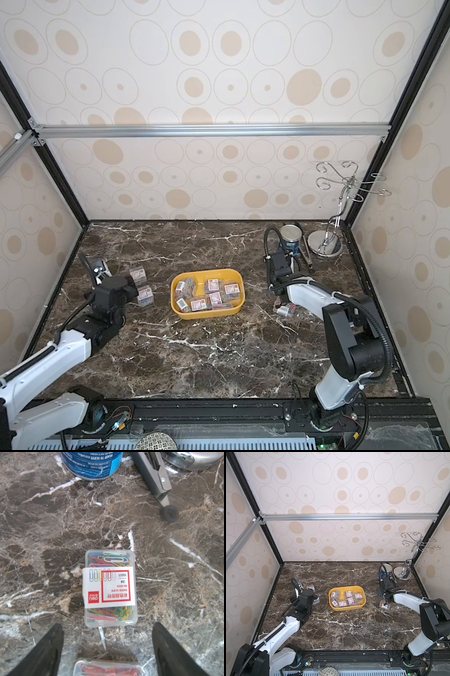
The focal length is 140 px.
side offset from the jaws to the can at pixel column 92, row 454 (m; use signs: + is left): 0.017
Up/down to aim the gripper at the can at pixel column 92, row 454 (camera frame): up
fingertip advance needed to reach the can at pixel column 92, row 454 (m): 0.107
